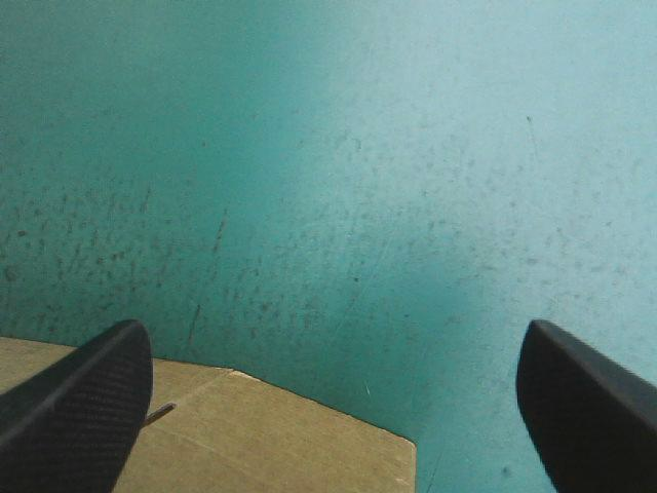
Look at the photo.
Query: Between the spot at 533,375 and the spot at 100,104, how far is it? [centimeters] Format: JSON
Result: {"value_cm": 27.2}
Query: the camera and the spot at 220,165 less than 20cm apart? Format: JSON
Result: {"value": false}
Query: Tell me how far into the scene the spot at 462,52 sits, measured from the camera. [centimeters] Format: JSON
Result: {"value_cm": 26.2}
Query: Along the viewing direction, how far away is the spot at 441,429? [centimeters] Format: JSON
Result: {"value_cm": 25.6}
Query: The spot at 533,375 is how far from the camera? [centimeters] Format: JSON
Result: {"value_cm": 11.4}
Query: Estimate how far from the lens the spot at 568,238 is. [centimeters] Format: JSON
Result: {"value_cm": 24.9}
